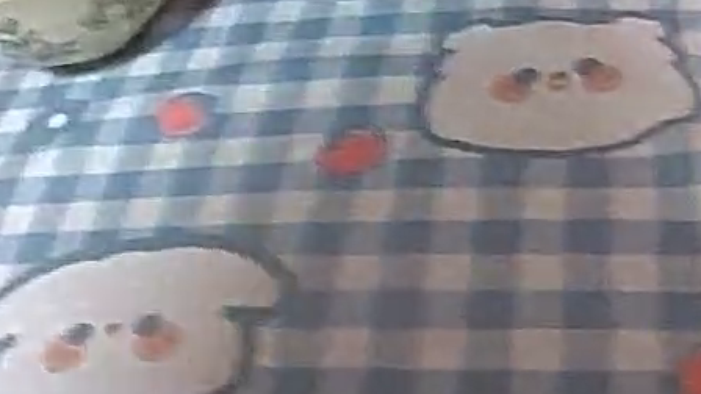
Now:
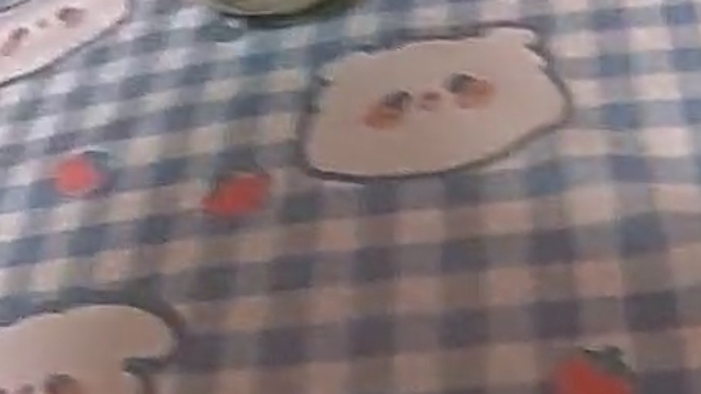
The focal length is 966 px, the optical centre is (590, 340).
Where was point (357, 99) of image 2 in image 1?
[483, 70]
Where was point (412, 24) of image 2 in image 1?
[540, 3]
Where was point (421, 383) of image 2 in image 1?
[541, 360]
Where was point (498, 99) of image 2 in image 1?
[627, 86]
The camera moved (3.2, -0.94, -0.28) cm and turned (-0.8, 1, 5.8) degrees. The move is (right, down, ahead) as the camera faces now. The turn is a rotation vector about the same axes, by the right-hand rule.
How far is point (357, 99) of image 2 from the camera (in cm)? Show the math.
Same point in image 1: (483, 70)
Lens distortion: too large to triangulate
Depth by eye ≈ 35.7 cm
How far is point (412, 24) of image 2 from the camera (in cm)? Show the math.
Same point in image 1: (540, 3)
Lens distortion: too large to triangulate
Depth by eye ≈ 38.0 cm
